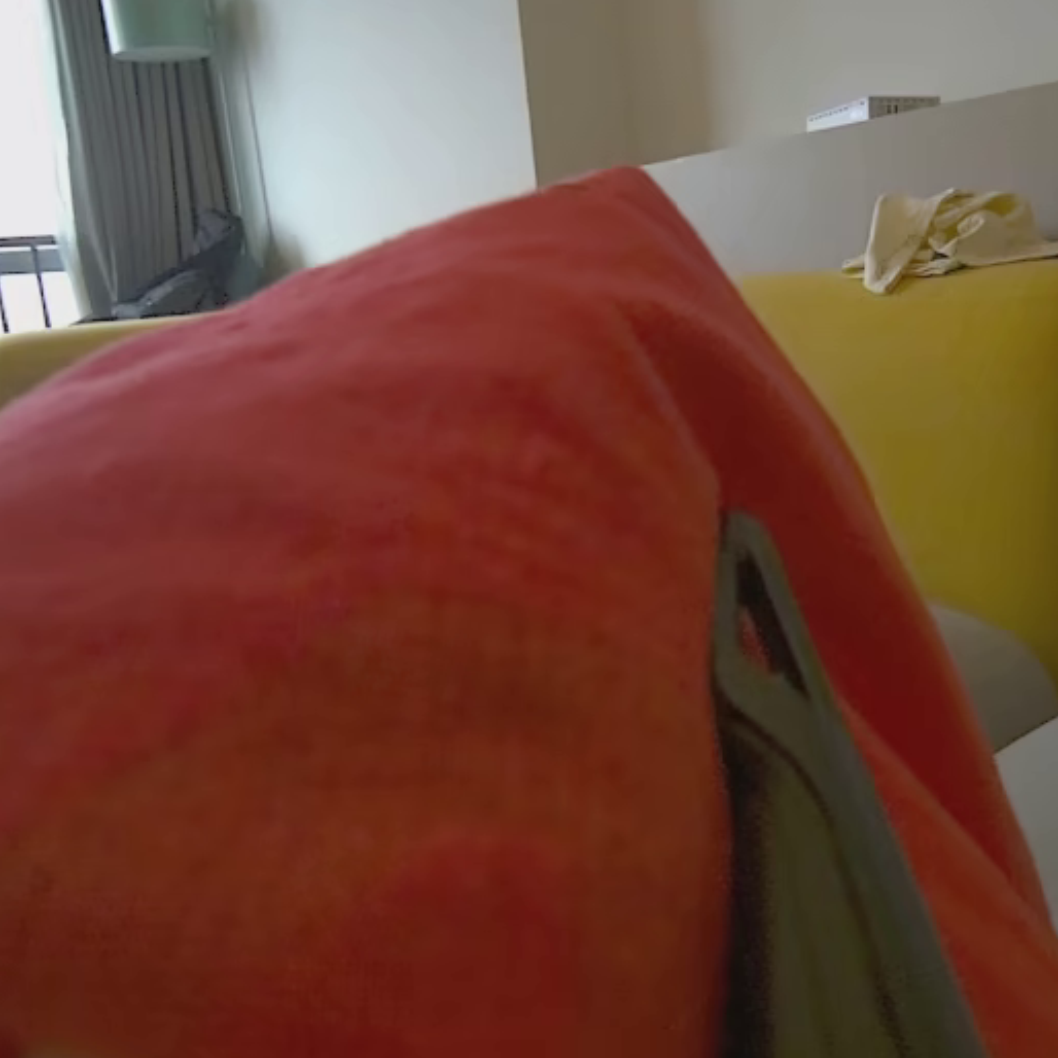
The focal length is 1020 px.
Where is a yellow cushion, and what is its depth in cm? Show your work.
Position in the image: (1030, 385)
Edge pixels: (988, 270), (1007, 628)
Span in the image = √((1007 − 988)² + (628 − 270)²) = 359 px
True span ≈ 32.5 cm
Depth = focal length × true span / span in the image = 1020 × 32.5 / 359 = 92.3 cm
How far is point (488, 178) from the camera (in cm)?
205.8
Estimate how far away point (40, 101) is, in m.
3.01
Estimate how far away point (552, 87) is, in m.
1.97
